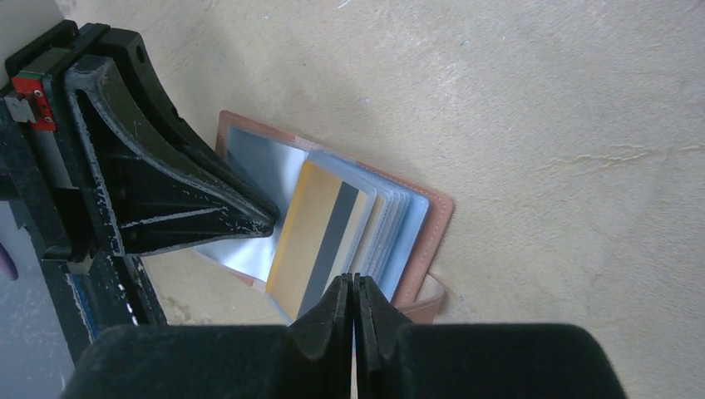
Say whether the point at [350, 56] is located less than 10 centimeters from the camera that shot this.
no
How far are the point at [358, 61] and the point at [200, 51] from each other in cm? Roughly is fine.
13 centimeters
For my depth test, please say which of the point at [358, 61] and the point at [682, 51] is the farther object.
the point at [358, 61]
